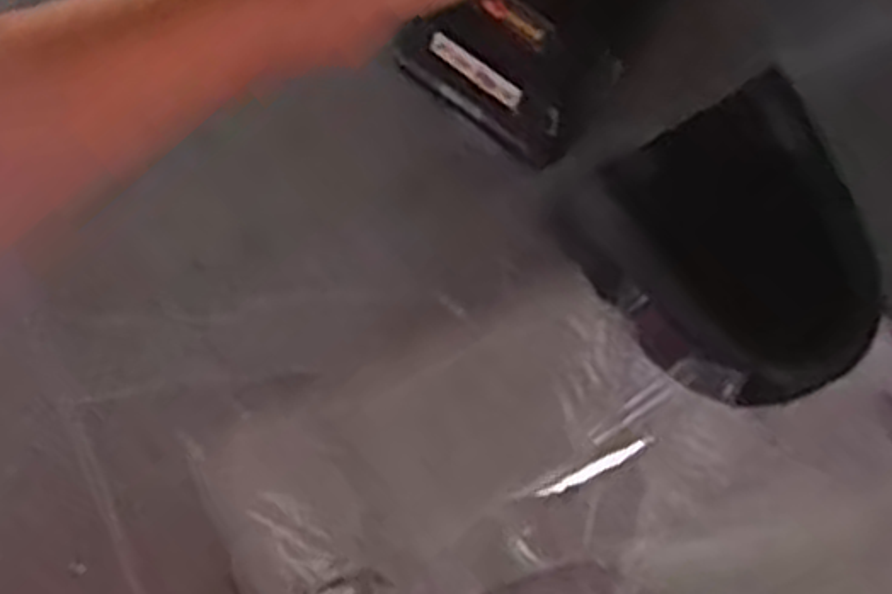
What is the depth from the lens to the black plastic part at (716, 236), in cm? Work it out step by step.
Edges: (659, 133), (807, 395)
Physical span parallel to the image plane ~ 10.9 cm
Apparent span = sqrt((807 - 659)**2 + (395 - 133)**2) = 301 px
Focal length ~ 1220 px
Distance from the camera = focal length * physical span / apparent span = 1220 * 10.9 / 301 = 44.2 cm
